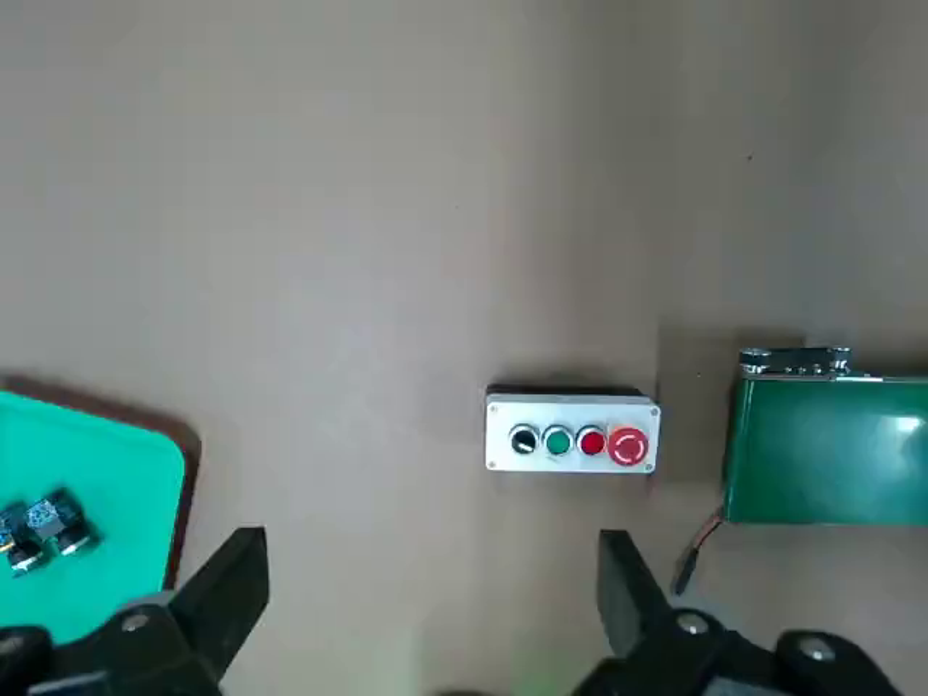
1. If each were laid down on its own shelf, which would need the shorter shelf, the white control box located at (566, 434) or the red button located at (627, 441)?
the red button
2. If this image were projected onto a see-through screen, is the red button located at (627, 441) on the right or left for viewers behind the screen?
left
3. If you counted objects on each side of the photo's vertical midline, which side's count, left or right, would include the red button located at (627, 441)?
right
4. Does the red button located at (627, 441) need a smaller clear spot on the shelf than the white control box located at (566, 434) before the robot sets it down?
yes
